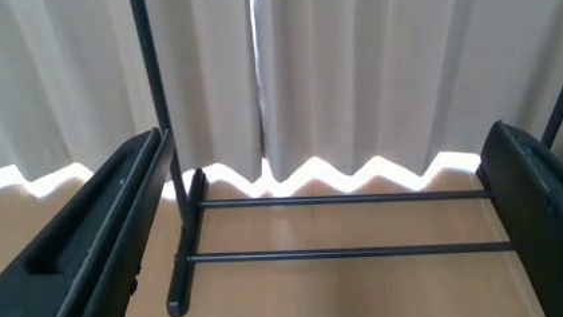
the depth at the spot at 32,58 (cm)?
100.9
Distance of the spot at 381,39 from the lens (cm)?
92.9
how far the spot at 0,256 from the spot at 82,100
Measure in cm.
41.5
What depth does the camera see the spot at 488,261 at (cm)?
94.1
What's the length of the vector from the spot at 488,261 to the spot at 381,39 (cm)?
53.4
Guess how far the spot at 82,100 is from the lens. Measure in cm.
104.9
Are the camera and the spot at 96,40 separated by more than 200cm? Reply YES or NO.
NO
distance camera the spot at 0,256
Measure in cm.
105.1
